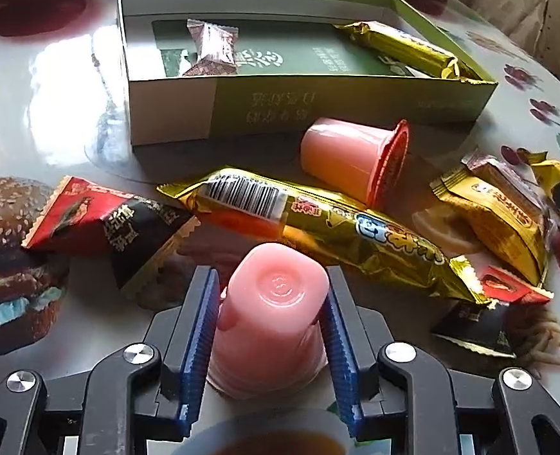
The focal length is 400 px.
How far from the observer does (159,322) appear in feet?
0.302

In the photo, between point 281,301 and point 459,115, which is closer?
point 281,301

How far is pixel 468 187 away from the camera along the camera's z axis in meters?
0.198

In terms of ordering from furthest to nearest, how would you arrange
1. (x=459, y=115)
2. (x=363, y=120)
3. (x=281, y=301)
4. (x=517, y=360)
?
1. (x=459, y=115)
2. (x=363, y=120)
3. (x=517, y=360)
4. (x=281, y=301)

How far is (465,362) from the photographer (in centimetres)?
14.8

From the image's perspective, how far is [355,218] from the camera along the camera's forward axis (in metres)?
0.149

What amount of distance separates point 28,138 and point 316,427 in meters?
0.179

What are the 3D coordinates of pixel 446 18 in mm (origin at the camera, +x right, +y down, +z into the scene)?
(221, -264, 429)

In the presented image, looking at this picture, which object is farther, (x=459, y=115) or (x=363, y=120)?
(x=459, y=115)

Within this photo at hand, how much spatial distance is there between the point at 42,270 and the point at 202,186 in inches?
2.78

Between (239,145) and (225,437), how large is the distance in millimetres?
133

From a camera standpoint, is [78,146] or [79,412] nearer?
[79,412]

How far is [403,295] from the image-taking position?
163mm

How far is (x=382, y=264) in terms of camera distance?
0.148m

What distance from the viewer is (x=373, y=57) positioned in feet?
0.937

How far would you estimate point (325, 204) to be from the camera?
0.149 meters

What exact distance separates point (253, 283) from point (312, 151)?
0.090 metres

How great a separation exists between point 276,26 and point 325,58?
0.053 m

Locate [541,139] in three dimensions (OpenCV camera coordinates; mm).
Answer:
(230, -69, 284)

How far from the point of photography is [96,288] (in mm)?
133

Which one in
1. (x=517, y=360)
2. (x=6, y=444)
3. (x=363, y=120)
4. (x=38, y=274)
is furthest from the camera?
(x=363, y=120)

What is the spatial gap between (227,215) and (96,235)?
0.048m

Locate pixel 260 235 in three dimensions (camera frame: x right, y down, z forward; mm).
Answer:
(-7, 3, 147)
